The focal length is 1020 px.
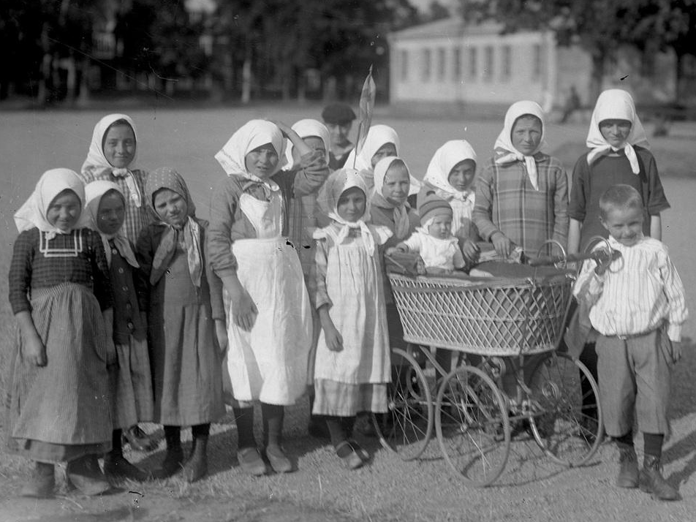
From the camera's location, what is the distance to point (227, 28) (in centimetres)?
2669

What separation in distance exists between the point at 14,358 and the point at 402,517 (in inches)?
73.1

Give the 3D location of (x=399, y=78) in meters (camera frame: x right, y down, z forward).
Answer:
(2.54, -9.00, 50.07)

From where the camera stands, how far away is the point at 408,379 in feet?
17.4

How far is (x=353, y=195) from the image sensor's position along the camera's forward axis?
199 inches

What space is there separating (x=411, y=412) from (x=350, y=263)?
1042 millimetres

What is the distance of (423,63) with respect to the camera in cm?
4820

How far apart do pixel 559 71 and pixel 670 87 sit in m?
4.95

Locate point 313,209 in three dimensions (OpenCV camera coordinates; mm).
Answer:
(-180, -269, 5312)

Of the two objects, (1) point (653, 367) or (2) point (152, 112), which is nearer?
(1) point (653, 367)

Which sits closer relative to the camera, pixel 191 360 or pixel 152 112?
pixel 191 360

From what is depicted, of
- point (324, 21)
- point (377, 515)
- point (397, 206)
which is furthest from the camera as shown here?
point (324, 21)

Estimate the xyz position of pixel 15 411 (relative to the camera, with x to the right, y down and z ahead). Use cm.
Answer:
(-147, 67, 457)

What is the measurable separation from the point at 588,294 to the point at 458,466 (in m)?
1.14

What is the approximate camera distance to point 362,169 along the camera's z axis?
19.5 feet

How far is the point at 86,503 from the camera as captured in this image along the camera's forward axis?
4.60 metres

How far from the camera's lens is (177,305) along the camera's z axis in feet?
16.0

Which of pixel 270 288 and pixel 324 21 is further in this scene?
pixel 324 21

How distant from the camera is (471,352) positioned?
4777mm

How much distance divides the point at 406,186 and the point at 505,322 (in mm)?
1087

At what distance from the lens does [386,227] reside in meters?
5.29

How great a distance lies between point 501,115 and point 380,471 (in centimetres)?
3287

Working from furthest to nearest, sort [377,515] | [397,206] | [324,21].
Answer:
[324,21] > [397,206] > [377,515]
